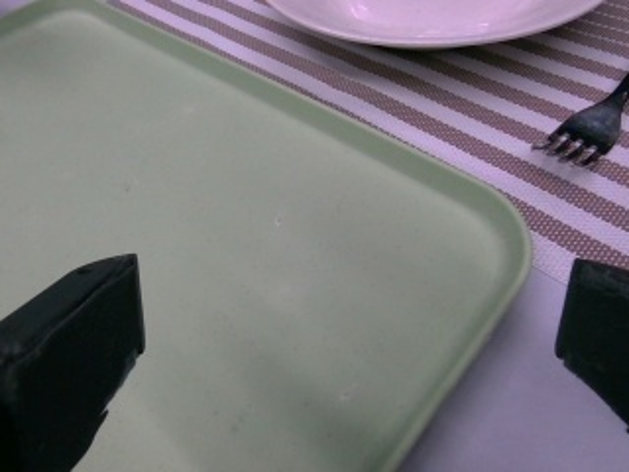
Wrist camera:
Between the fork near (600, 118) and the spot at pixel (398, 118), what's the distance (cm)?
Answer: About 9.2 cm.
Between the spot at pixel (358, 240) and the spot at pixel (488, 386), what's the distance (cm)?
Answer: About 7.0 cm.
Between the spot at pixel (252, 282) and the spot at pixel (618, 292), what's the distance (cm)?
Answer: About 12.1 cm.
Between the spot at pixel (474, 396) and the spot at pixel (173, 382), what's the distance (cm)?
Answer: About 10.1 cm.
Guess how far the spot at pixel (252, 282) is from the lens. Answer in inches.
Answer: About 6.6 in.
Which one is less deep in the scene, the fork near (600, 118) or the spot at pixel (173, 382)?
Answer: The spot at pixel (173, 382).
